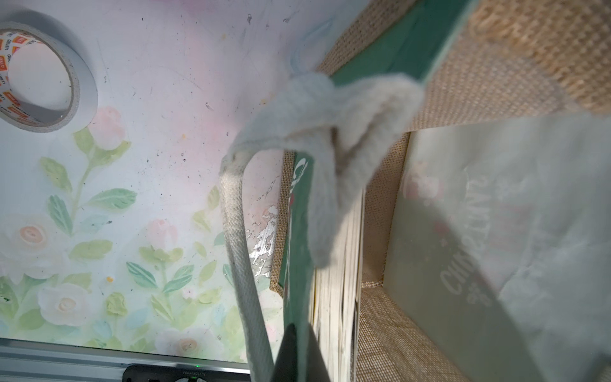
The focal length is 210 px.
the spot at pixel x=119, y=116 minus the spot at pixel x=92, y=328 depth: -0.05 meters
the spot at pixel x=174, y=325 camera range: 0.31 meters
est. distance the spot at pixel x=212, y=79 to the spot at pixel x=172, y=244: 0.20 meters
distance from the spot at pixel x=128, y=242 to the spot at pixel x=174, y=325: 0.13 meters
